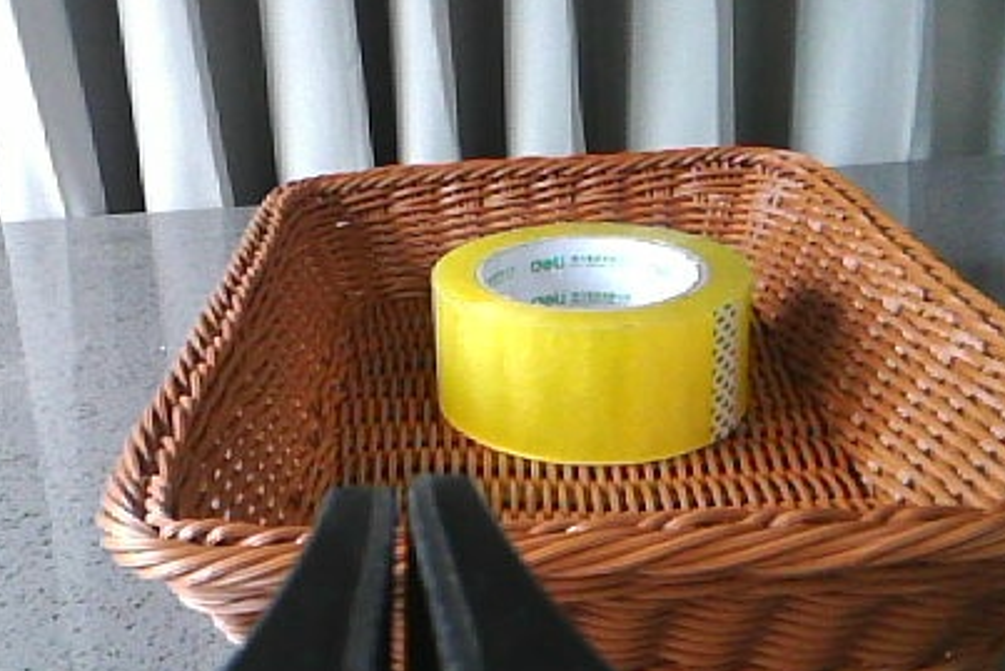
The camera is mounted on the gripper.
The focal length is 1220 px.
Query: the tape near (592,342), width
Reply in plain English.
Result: Something like 10.4 centimeters.
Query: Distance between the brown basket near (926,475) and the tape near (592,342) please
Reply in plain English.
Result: 10.2 centimeters
